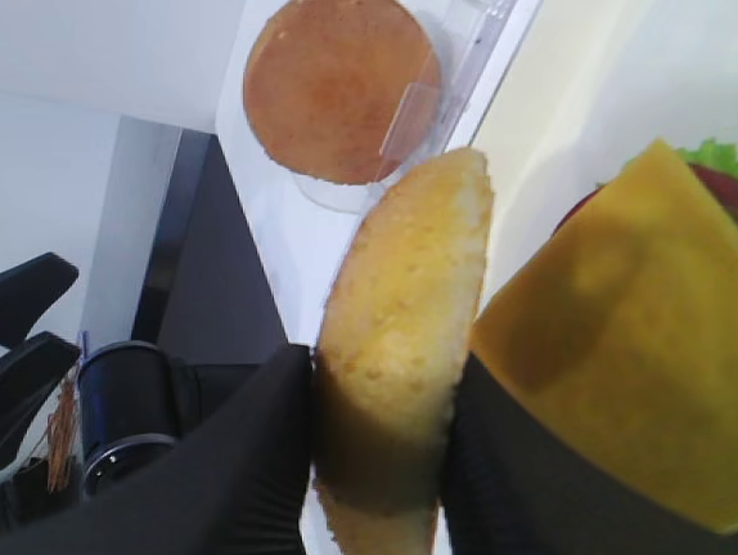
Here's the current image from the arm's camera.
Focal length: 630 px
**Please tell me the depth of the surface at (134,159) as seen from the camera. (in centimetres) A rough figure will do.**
107 centimetres

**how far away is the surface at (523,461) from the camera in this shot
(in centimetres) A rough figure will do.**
8 centimetres

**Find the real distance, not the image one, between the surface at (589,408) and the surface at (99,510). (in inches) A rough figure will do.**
5 inches

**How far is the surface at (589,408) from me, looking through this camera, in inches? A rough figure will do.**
6 inches

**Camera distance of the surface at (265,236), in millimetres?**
550 millimetres

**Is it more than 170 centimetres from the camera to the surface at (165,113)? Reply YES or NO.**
NO

